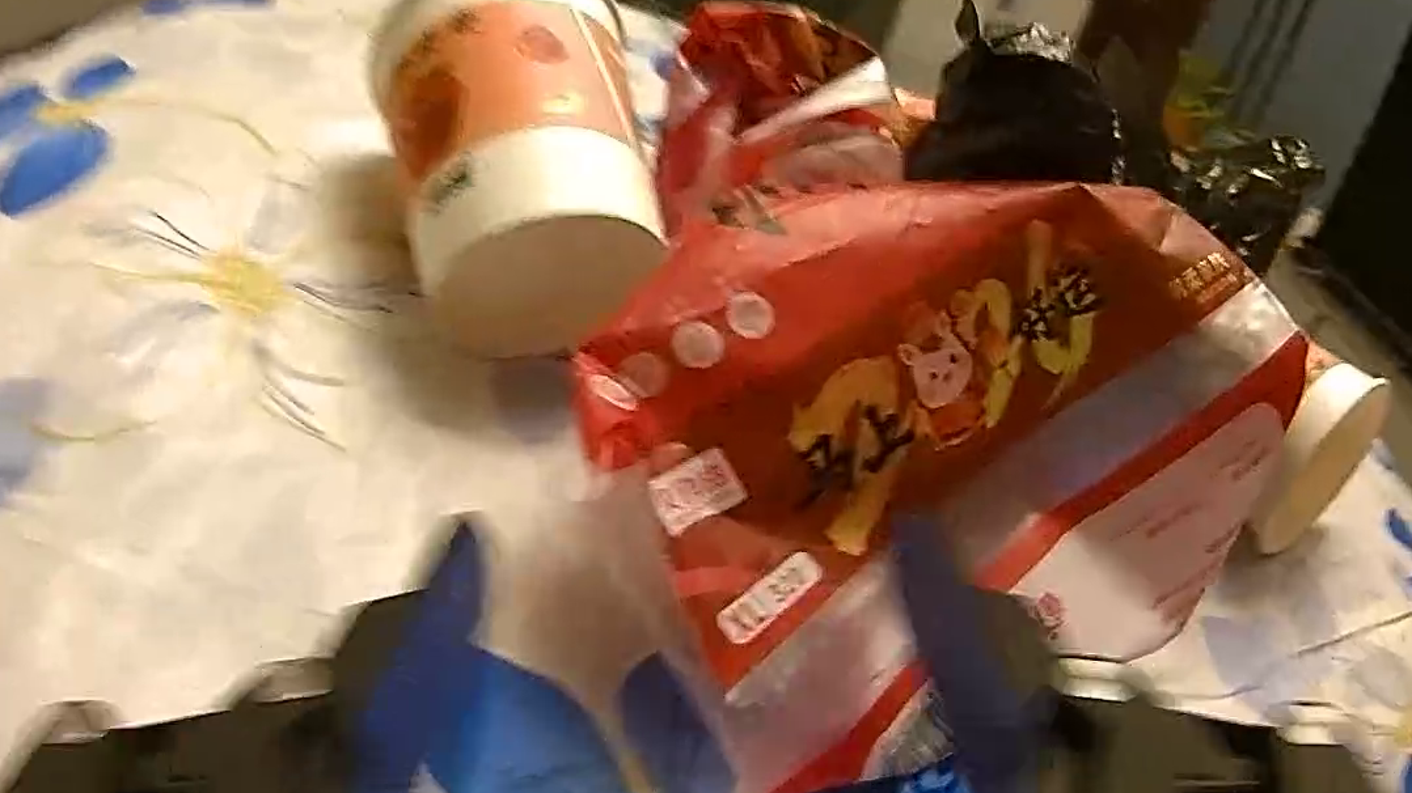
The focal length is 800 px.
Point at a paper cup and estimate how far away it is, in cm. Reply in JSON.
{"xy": [502, 77], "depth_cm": 17.3}
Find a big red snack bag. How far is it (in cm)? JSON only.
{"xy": [756, 397], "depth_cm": 11.3}
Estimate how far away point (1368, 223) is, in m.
1.632
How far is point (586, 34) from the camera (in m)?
0.191
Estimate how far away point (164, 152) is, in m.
0.188
